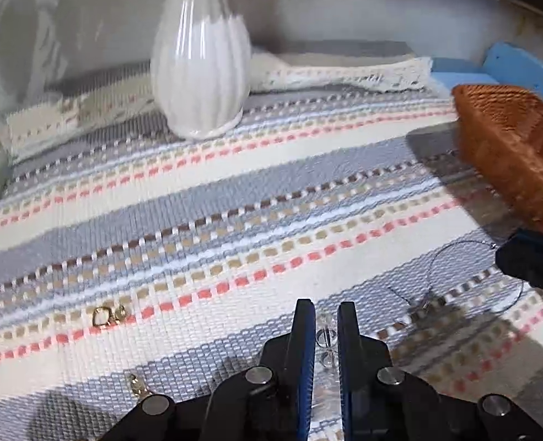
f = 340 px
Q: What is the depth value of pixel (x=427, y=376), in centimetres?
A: About 17.2cm.
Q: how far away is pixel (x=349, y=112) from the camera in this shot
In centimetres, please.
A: About 34.6cm.
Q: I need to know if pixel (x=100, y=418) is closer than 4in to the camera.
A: No.
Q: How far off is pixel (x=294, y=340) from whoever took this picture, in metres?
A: About 0.098m.
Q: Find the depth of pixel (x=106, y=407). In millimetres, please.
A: About 157mm.
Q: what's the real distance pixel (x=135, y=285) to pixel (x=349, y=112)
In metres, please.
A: About 0.272m.
